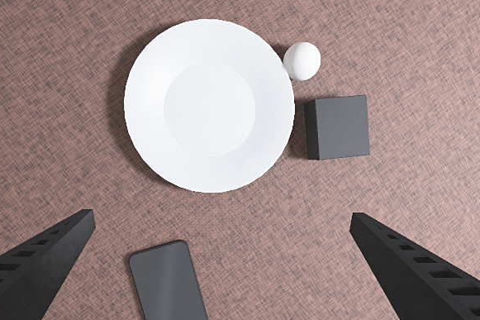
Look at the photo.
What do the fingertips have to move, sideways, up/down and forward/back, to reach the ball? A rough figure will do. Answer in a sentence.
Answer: The arm brings its fingertips to the ball by translating the gripper 3 in right, 2 in up and 11 in forward.
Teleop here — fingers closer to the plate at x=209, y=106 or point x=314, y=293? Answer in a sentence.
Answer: Of point x=314, y=293 and the plate, the fingertips are closer to the plate.
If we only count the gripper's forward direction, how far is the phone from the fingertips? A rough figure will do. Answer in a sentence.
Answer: Along the gripper's pointing direction, the phone lies ahead of the fingertips by 8 in.
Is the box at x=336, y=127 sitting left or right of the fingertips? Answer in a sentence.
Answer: With respect to the fingers, the box is located on the right.
